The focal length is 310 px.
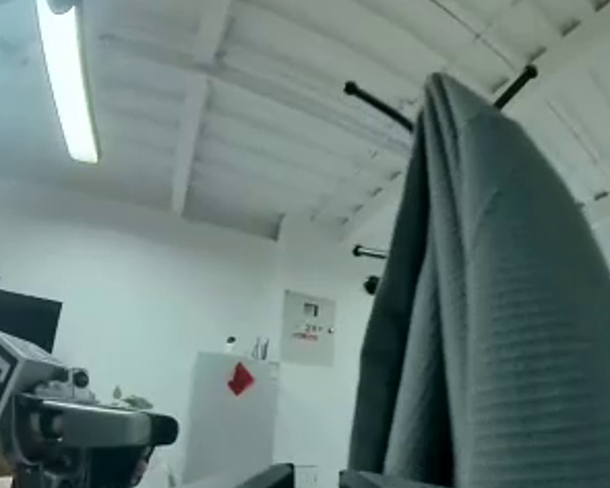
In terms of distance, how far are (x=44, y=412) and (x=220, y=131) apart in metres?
2.11

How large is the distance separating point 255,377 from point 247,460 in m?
0.48

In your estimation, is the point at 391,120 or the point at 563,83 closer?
the point at 563,83

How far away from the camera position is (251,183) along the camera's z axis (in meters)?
2.50

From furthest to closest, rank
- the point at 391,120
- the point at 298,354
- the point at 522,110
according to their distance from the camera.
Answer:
the point at 298,354, the point at 391,120, the point at 522,110

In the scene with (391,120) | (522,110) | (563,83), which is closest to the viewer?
(563,83)

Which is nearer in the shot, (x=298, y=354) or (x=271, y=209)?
(x=298, y=354)

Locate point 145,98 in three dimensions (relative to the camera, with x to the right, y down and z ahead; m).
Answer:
(-0.967, -0.926, 1.817)

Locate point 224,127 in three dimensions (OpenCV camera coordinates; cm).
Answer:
(-52.4, -77.6, 204.8)

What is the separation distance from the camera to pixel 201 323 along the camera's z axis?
7.340ft

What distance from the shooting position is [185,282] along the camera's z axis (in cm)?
233.3

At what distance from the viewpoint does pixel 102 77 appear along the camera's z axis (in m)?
1.66

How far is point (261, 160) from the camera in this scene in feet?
7.51

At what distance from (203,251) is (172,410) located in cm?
125.2

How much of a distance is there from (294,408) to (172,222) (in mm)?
1765

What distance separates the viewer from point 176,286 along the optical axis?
229.5cm

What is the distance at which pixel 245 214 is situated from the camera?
2.84 meters

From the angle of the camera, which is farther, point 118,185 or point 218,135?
point 118,185

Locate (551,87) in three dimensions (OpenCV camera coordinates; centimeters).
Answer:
(121.4, -86.5, 131.1)

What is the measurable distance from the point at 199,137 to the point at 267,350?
1558 millimetres

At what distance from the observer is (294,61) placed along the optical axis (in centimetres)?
162.9

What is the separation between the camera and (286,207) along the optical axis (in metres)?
2.73

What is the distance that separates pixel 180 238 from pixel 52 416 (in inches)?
95.70
